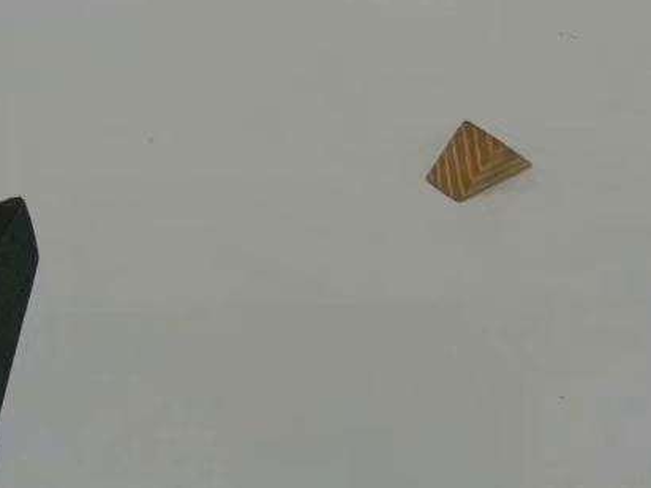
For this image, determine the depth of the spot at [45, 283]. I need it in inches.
The range from the camera to the spot at [45, 283] is 17.3 in.

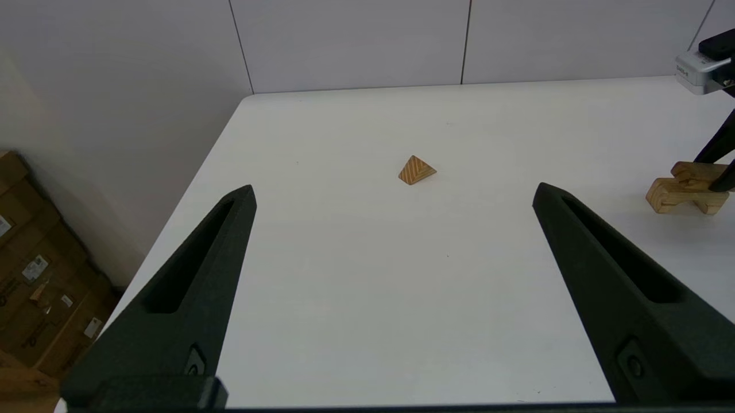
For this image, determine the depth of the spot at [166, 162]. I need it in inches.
The range from the camera to the spot at [166, 162] is 32.1 in.

